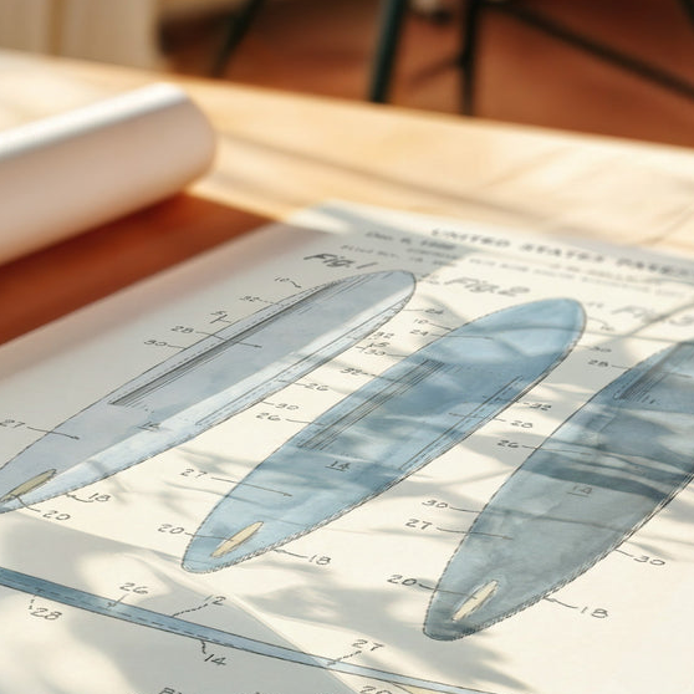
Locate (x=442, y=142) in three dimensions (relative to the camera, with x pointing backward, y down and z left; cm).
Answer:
(-114, -15, -7)

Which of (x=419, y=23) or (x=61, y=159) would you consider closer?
(x=61, y=159)

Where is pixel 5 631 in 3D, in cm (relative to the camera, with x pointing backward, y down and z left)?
(-53, 10, 12)

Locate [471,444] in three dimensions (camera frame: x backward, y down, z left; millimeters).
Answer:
(-679, 41, -53)

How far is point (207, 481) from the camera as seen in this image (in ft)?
2.10

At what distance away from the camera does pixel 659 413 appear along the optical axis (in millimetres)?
715

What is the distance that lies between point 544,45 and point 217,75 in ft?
6.24

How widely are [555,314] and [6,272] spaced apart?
1.01 ft

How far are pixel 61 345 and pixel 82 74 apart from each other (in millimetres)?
526

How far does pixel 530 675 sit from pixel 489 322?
315 mm

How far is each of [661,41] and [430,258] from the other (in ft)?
8.94

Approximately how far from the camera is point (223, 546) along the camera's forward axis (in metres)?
0.59

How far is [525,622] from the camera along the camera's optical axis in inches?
21.6

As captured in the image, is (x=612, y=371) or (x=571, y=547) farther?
(x=612, y=371)

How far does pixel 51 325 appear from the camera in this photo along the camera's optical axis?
82cm

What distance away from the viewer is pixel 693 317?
828mm

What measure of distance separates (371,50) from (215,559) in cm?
280

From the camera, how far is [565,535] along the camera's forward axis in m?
0.61

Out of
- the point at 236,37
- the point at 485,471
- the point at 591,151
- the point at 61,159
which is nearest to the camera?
the point at 485,471

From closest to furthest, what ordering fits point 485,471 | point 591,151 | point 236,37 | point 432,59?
point 485,471 < point 591,151 < point 236,37 < point 432,59

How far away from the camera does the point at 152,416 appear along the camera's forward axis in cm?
70

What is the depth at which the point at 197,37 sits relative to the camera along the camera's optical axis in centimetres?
339

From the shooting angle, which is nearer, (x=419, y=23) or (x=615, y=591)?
(x=615, y=591)
